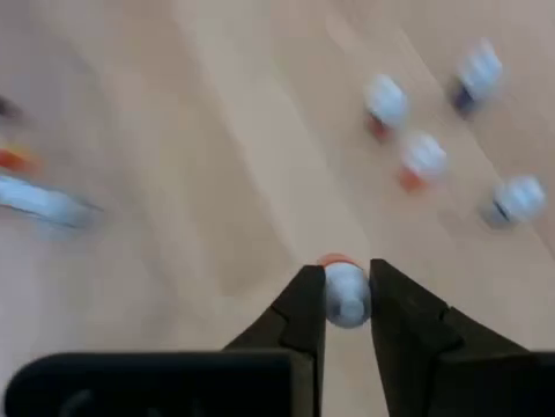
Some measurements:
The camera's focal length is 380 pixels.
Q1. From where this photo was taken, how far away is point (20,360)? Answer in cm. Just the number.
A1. 24

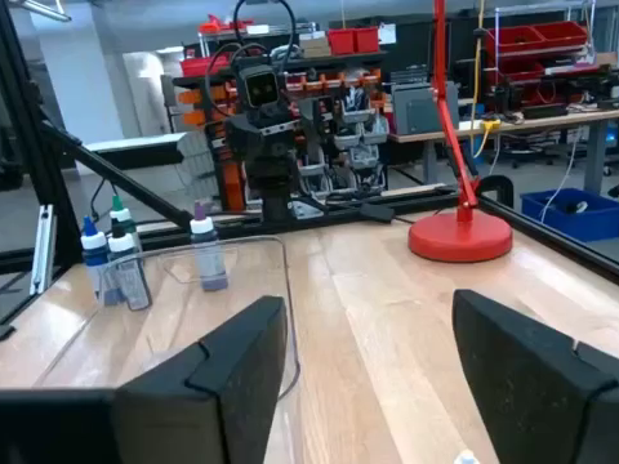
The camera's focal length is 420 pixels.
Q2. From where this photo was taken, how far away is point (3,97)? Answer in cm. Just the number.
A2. 67

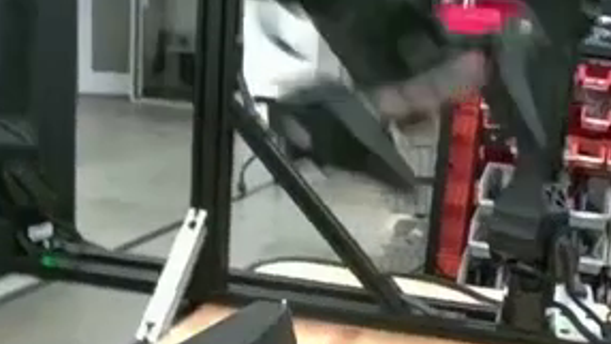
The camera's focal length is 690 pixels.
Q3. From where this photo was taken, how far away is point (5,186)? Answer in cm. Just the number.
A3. 86

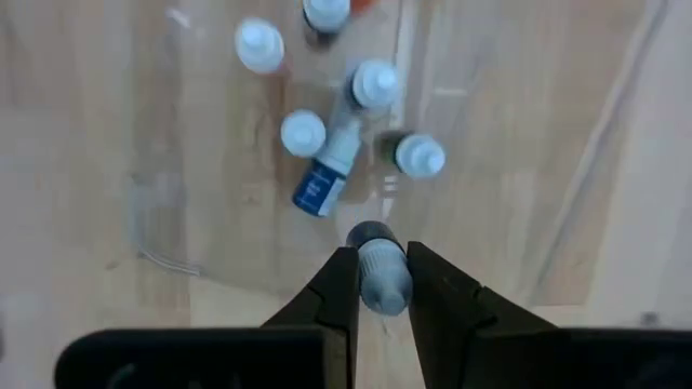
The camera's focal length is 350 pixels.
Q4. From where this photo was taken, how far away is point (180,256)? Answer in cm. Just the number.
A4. 17

